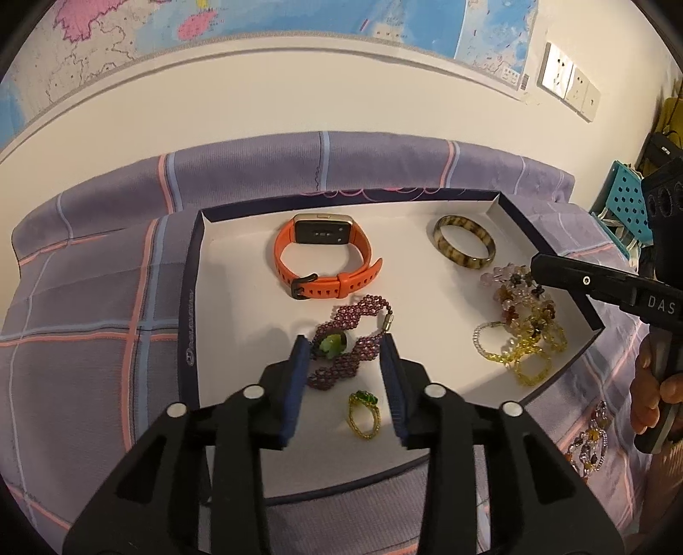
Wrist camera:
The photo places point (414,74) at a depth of twenty-two centimetres.
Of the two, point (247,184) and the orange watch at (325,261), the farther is point (247,184).
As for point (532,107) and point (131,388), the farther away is point (532,107).
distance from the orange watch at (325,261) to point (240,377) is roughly ten centimetres
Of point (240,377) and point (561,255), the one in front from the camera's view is point (240,377).
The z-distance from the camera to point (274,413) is seven centimetres.
